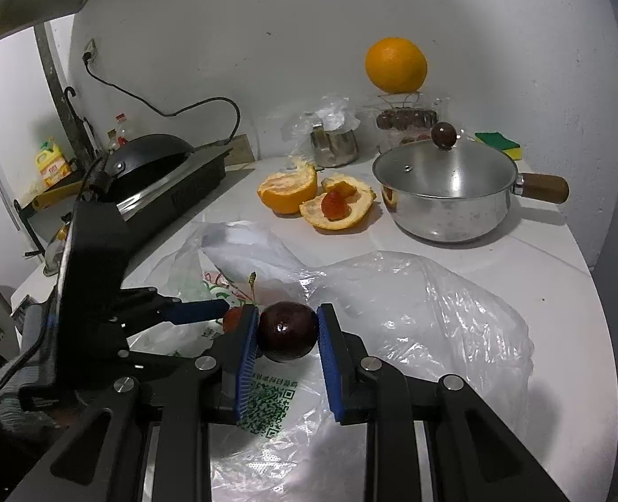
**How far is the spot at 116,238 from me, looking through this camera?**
It's roughly 3.5 inches from the lens.

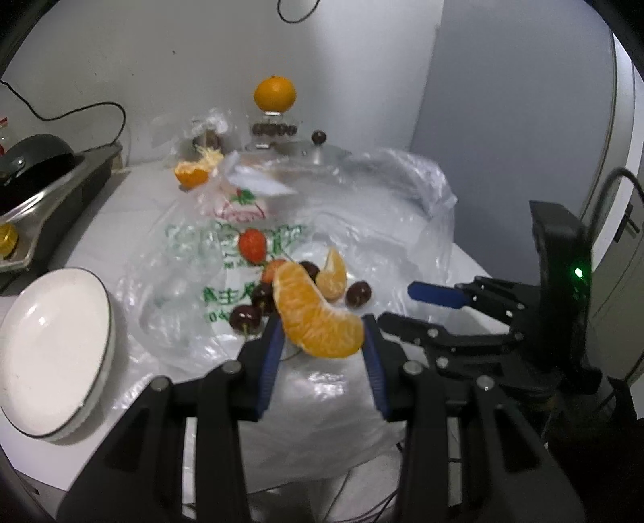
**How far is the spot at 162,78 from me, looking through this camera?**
It's roughly 15.3 inches from the lens.

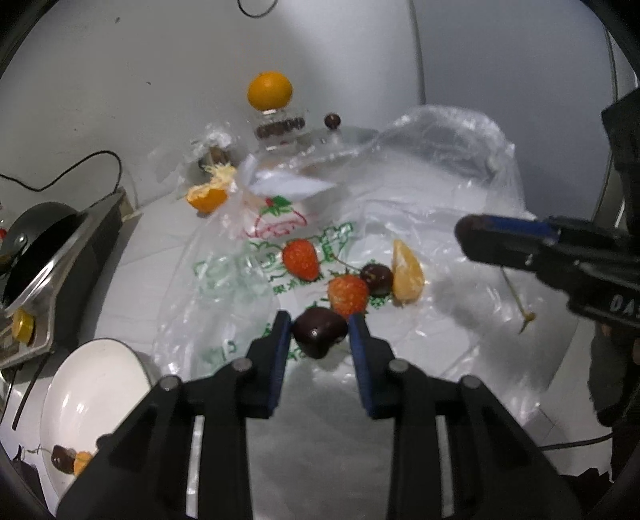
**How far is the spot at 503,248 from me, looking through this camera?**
It's roughly 3.6 inches from the lens.

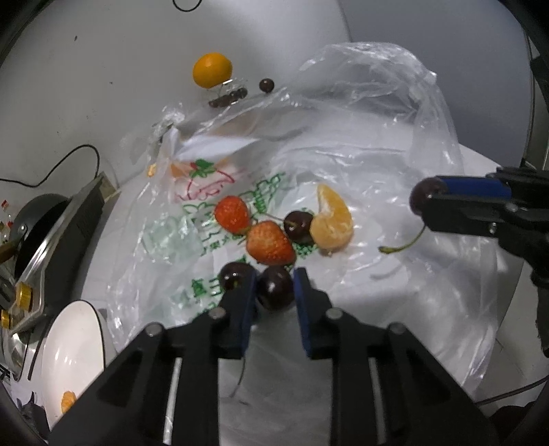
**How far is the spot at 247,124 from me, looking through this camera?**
It's roughly 6.9 inches from the lens.

